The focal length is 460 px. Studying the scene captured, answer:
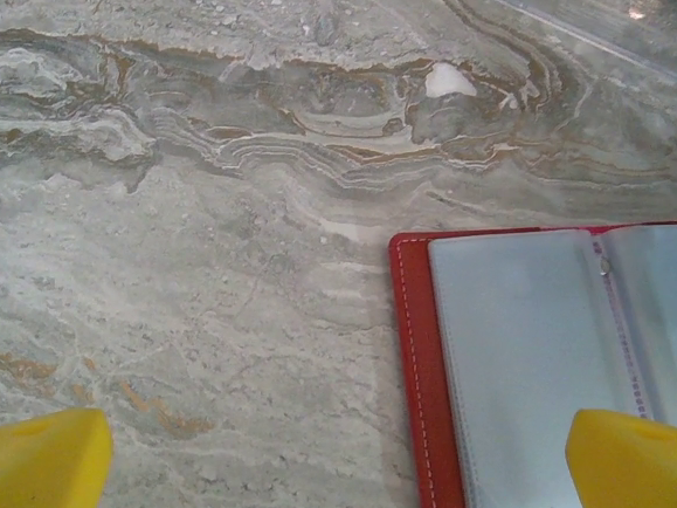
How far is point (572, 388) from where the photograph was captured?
0.500 feet

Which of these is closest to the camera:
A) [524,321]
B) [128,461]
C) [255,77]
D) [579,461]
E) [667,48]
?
[579,461]

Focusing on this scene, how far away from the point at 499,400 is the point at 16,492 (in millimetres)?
132

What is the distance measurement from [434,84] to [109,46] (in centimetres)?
13.6

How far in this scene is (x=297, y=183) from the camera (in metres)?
0.175

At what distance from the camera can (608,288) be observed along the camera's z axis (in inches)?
6.53

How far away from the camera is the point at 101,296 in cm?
15.5

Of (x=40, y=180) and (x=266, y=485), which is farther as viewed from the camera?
(x=40, y=180)

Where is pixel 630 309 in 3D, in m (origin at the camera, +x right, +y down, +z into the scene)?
(0.104, 0.020, 0.162)

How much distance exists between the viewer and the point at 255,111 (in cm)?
18.3

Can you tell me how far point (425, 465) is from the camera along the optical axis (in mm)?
143

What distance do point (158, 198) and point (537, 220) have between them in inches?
5.66

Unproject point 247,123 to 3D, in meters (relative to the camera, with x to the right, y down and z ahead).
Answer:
(-0.036, -0.051, 0.181)

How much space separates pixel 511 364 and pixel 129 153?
0.158m

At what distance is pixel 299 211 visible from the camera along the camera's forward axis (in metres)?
0.171

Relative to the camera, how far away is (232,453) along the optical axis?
0.468 ft

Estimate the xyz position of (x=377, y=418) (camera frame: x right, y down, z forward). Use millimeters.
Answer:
(13, 54, 150)

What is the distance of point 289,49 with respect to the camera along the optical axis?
0.637 feet

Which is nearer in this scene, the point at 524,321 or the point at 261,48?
the point at 524,321

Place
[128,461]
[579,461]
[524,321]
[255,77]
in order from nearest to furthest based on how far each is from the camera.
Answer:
1. [579,461]
2. [128,461]
3. [524,321]
4. [255,77]

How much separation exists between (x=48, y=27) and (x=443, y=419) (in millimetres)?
216

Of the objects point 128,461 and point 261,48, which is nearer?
point 128,461

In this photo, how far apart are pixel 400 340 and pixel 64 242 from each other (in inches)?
4.82
